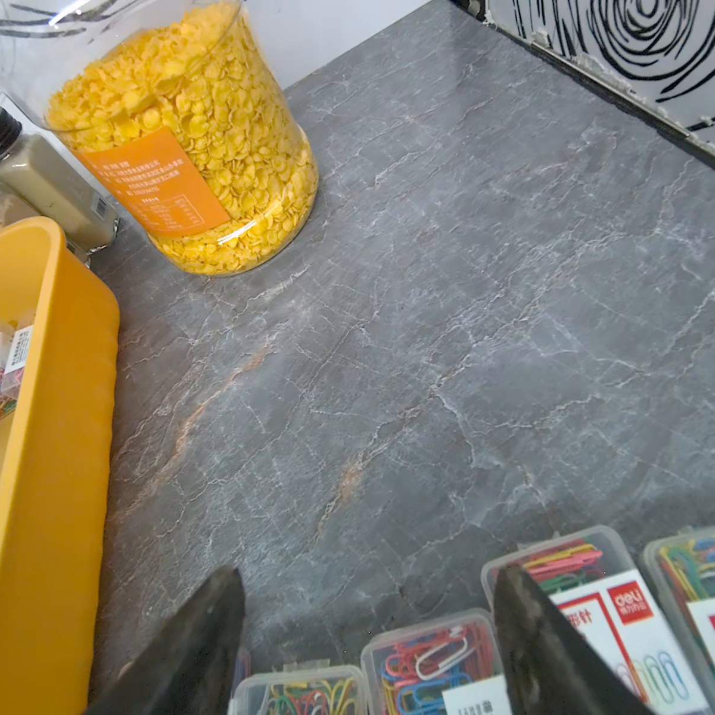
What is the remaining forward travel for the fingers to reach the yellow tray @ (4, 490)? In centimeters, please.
6.6

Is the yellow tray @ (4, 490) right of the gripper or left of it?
left

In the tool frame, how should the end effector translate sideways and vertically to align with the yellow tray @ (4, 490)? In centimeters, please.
left 15.7 and down 3.6

